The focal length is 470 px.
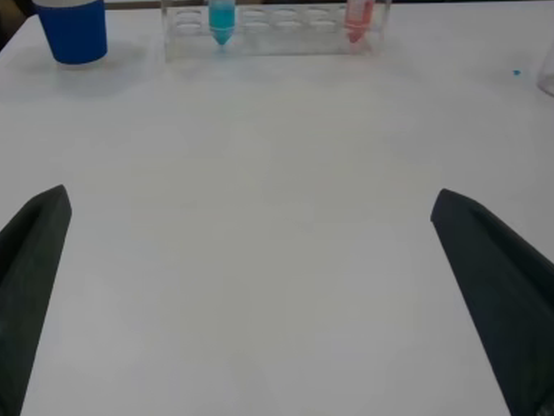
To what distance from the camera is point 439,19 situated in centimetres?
62.2

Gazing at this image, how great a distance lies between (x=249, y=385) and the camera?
235mm

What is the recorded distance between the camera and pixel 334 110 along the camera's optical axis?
1.453ft

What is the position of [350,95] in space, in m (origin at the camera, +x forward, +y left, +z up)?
(0.463, -0.068, 0.107)

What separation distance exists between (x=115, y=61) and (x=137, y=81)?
0.056m

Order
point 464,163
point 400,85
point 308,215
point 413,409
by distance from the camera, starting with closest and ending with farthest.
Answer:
point 413,409
point 308,215
point 464,163
point 400,85

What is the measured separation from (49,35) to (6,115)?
10.5 centimetres

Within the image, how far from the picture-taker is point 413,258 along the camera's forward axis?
1.016ft

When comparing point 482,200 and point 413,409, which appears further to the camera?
point 482,200

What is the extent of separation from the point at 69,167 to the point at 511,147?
362mm

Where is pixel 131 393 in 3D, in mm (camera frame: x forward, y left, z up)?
(225, 73, -94)

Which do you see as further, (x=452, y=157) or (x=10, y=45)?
(x=10, y=45)

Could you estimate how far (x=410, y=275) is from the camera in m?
0.299

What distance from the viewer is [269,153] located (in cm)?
38.5

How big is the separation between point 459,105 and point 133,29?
383mm

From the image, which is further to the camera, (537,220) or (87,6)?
(87,6)

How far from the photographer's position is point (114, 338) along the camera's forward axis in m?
0.246

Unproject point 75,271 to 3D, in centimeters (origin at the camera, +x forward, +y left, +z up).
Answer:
(27.8, 12.7, -4.0)

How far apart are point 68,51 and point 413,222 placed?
1.232 feet

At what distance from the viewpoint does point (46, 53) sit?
1.638ft

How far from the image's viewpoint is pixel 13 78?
1.497ft

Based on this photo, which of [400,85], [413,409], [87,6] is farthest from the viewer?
[400,85]

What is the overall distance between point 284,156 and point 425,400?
211 millimetres
